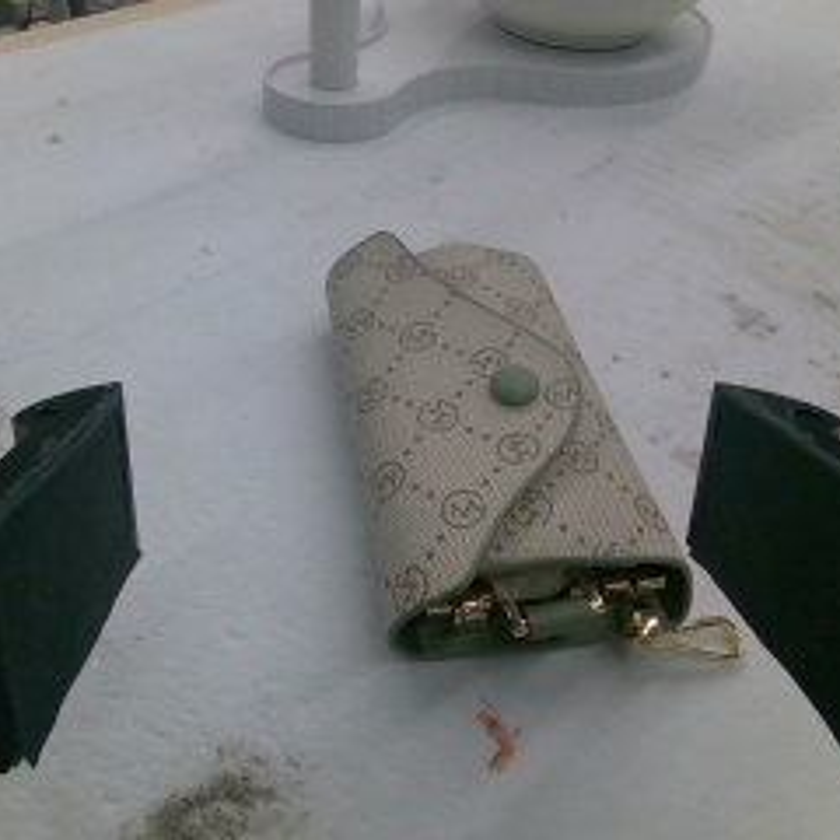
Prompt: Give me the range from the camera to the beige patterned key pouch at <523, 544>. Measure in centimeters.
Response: 14.1 cm

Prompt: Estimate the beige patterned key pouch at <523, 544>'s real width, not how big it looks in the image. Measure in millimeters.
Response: 57 mm

